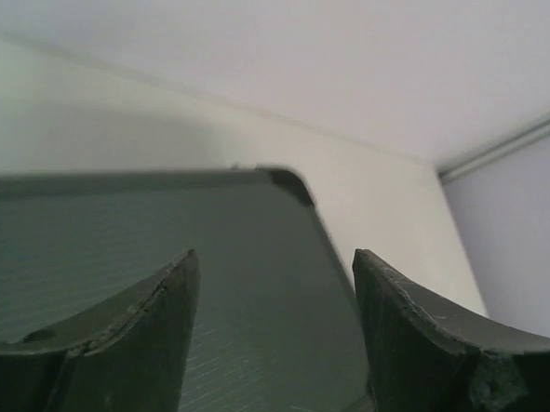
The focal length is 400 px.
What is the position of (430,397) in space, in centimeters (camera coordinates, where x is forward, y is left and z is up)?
(7.4, -2.9, -3.6)

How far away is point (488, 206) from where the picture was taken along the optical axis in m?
0.77

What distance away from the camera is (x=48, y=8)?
321 mm

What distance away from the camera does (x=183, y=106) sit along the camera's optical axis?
42.8 centimetres

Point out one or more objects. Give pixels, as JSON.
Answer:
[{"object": "ribbed lid", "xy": [70, 236]}]

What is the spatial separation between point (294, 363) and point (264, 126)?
0.31 metres

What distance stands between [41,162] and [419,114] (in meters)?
0.51

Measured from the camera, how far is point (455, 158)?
2.591ft

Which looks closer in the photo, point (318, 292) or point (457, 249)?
point (318, 292)

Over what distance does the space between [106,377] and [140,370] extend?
0.02 metres

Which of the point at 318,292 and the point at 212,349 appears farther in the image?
the point at 318,292

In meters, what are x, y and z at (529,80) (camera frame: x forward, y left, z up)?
(0.568, -0.367, 0.181)

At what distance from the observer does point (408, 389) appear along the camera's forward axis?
0.284 ft

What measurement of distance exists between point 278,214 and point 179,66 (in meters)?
0.20

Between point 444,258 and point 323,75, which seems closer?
point 323,75

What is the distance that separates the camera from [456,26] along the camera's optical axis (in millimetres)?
432

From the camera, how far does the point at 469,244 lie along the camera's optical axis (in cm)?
79.0

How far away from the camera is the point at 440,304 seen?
3.59 inches
